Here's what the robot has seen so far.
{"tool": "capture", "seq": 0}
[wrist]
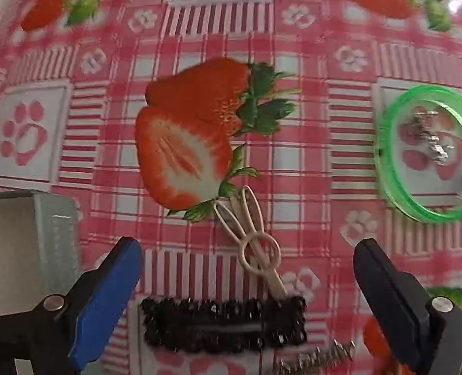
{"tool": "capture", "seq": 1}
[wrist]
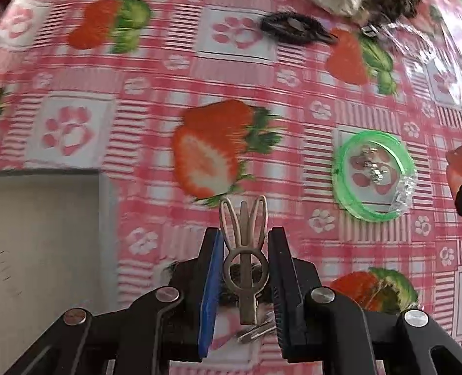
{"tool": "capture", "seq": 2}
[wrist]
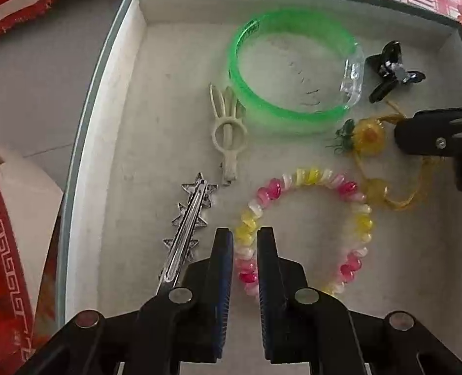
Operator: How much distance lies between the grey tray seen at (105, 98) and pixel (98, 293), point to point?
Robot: Around 0.102m
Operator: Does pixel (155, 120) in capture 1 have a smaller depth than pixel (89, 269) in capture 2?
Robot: No
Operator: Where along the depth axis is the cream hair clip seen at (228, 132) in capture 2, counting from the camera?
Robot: Around 0.151m
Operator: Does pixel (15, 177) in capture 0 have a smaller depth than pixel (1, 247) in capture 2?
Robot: Yes
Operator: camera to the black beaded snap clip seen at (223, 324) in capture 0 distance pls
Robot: Around 0.136m
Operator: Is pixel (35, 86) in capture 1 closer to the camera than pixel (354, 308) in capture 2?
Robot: No
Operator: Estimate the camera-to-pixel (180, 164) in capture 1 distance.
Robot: Around 0.221m
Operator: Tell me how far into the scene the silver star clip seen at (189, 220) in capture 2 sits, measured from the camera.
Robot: Around 0.143m
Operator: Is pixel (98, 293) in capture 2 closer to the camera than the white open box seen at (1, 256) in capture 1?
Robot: Yes
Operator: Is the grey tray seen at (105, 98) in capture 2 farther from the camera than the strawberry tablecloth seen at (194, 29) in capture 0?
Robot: No
